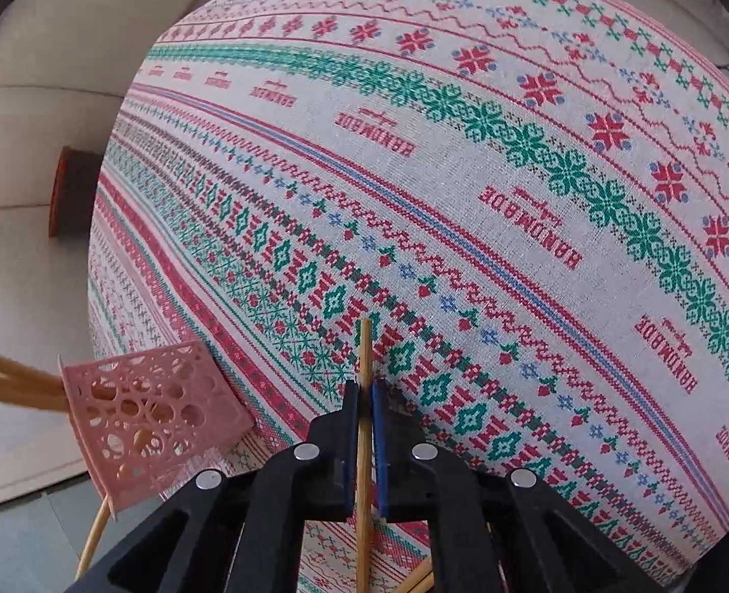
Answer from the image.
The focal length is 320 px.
Measured from the camera, the farther of point (x=240, y=77) and point (x=621, y=200) is point (x=240, y=77).
Of the pair point (x=524, y=384) and point (x=192, y=121), the one farther out is point (x=192, y=121).
The distance from the camera to point (x=603, y=350) is 68 mm.
Point (x=603, y=350) lies at a distance from point (x=475, y=437) of about 48 mm.
Between point (x=448, y=470) and point (x=475, y=437), the one more in the foreground is point (x=448, y=470).
A straight line from point (x=524, y=384) to point (x=192, y=121) would be 213 mm long.
